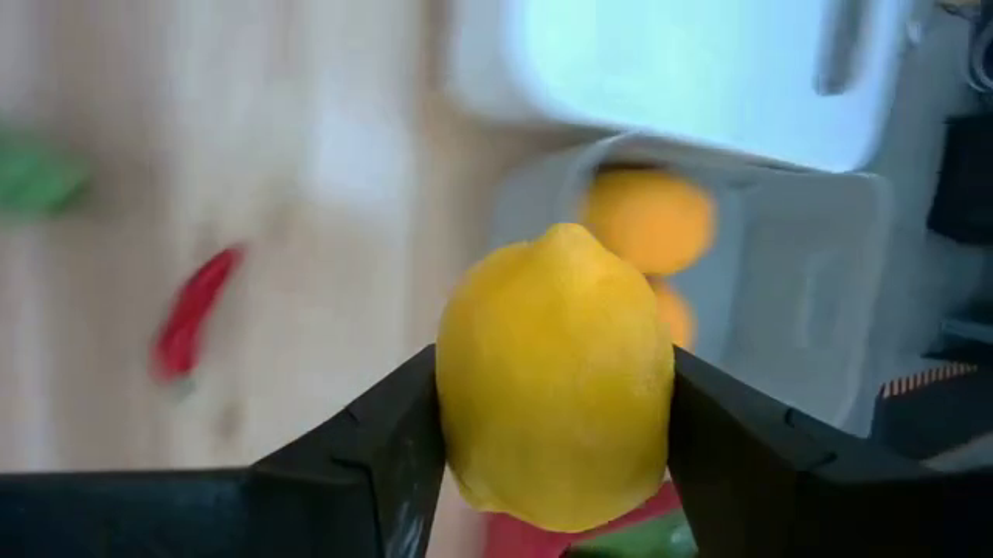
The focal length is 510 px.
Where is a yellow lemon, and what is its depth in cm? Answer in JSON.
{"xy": [553, 374], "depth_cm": 8.2}
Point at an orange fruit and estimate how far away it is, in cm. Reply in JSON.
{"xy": [649, 211], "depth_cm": 22.6}
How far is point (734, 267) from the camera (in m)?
0.328
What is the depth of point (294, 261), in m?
0.209
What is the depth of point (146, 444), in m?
0.197
